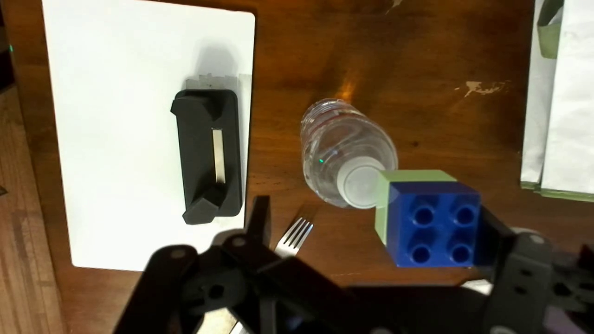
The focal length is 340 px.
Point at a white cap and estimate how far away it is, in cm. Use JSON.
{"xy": [358, 172], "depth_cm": 18.5}
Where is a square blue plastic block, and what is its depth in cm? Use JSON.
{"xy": [434, 208], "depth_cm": 13.0}
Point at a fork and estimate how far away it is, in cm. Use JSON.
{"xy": [293, 238], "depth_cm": 41.1}
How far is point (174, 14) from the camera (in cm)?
33.3
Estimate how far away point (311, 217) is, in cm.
40.5
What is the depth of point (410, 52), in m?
0.352
